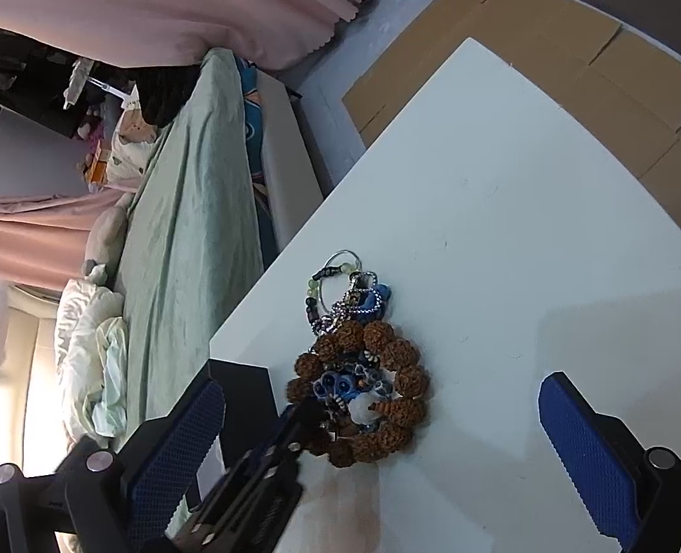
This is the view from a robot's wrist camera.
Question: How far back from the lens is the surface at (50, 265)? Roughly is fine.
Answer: Estimated at 1.96 meters.

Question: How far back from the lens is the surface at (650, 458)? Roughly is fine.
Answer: Estimated at 0.06 meters.

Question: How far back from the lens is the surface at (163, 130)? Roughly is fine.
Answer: Estimated at 1.43 meters.

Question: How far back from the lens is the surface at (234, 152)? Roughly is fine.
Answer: Estimated at 0.89 meters.

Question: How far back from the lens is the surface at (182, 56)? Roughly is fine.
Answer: Estimated at 1.24 meters.

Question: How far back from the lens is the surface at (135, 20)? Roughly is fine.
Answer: Estimated at 1.13 meters.

